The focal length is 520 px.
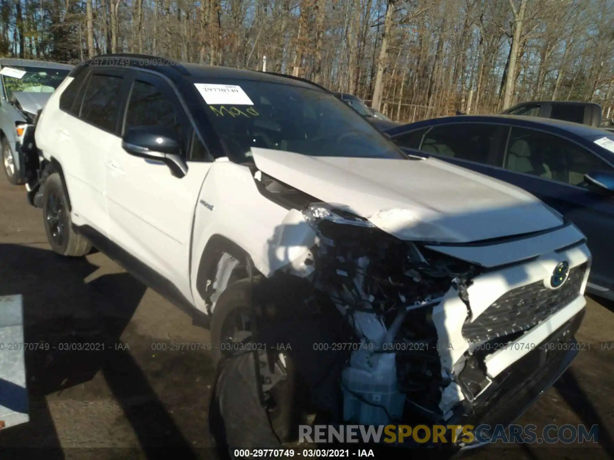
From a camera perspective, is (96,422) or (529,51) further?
(529,51)

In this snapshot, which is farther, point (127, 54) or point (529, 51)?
point (529, 51)

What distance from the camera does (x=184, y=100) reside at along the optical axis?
3158 millimetres

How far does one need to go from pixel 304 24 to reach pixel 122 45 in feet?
51.9

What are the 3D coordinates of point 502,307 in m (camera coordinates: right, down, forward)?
(0.82, 0.32, 2.16)

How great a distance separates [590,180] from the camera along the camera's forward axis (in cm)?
413

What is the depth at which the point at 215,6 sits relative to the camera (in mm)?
16672

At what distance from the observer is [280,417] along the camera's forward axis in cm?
210

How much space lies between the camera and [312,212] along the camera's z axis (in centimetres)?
217

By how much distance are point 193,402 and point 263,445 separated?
900 mm

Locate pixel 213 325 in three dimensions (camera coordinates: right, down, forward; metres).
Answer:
(-0.47, 0.49, 2.62)

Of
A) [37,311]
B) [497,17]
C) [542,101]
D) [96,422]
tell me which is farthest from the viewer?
[497,17]

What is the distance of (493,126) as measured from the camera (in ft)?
17.0

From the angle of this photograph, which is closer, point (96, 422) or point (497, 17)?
point (96, 422)

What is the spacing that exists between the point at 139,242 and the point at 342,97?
11.4 m

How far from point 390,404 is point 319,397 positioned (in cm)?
27

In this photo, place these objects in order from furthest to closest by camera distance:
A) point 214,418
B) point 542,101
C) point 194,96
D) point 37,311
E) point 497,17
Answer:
point 497,17
point 542,101
point 37,311
point 194,96
point 214,418

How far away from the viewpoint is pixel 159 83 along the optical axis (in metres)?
3.46

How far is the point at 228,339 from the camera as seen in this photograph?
8.34ft

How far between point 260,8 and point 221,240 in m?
20.6

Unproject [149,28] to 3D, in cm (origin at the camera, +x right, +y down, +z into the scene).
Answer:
(-761, -973, 2495)

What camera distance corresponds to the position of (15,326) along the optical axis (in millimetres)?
2328

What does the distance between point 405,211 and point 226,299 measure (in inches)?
37.4
